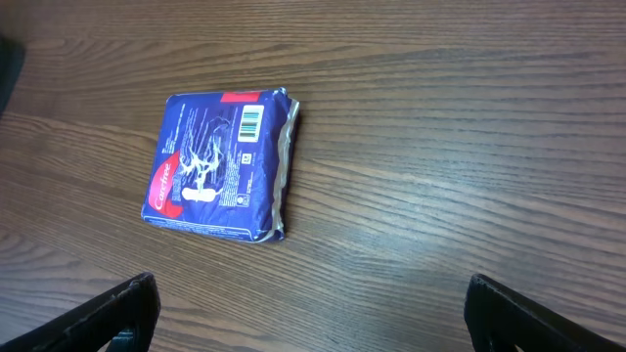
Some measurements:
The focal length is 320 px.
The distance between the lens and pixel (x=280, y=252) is 29 centimetres.
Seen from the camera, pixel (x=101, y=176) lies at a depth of 39 centimetres.
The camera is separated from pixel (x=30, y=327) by 37 centimetres.
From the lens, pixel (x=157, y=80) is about 39 centimetres away.
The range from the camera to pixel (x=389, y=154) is 28 centimetres.
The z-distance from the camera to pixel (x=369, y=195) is 28 centimetres.
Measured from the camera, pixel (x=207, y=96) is 29 centimetres away.
